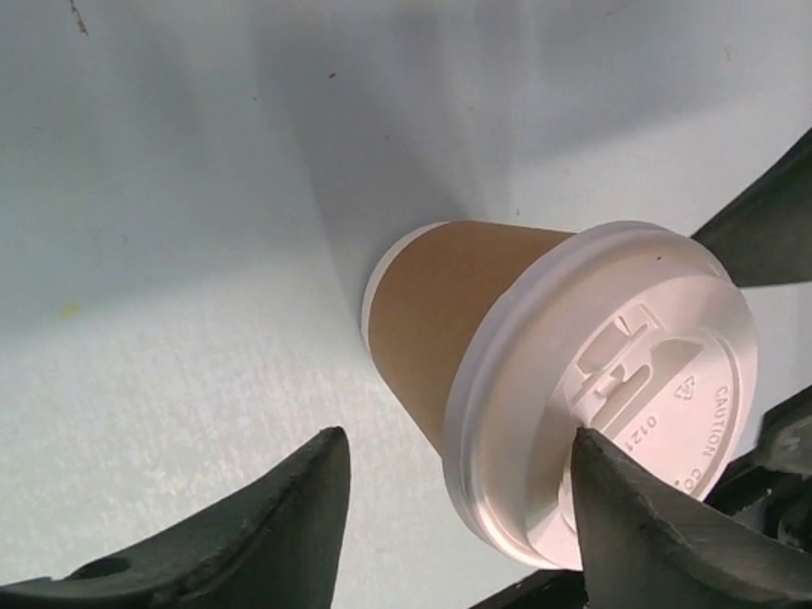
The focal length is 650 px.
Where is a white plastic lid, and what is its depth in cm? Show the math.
Location: (610, 348)
Edge pixels: (520, 559), (681, 236)
Span in pixels = √((681 − 520)² + (559 − 236)²) = 361 px
Real span ≈ 8.2 cm
Depth = focal length × real span / span in pixels = 650 × 8.2 / 361 = 14.8 cm
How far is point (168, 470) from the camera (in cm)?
19.9
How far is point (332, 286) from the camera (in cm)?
21.2
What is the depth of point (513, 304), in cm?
13.5
